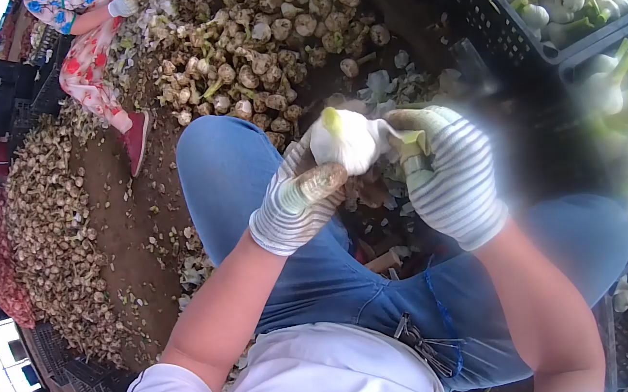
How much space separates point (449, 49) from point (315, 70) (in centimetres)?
34.3

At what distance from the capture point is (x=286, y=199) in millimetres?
240

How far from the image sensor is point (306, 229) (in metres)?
0.283

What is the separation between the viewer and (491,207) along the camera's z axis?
0.212 m

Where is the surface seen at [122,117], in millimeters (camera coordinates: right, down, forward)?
(-702, -271, 891)

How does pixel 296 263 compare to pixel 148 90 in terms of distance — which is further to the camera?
pixel 148 90

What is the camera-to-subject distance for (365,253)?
2.116 feet

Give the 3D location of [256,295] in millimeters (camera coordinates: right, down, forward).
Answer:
(-65, 111, 315)

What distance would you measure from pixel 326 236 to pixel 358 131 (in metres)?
0.274

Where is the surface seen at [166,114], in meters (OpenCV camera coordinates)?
(-0.547, -0.290, 0.966)

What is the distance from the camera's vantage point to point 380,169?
26.3cm

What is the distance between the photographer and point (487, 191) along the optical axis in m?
0.205

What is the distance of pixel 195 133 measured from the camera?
41.2 centimetres

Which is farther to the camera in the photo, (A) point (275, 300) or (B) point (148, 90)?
(B) point (148, 90)

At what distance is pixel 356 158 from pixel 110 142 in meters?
1.337

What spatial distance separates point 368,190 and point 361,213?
0.459 m

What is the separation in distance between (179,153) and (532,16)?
1.985 ft

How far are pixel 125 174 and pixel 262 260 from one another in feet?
3.593

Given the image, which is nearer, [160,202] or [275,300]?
[275,300]

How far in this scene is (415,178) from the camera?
0.223 metres

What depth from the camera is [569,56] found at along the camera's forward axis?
255mm
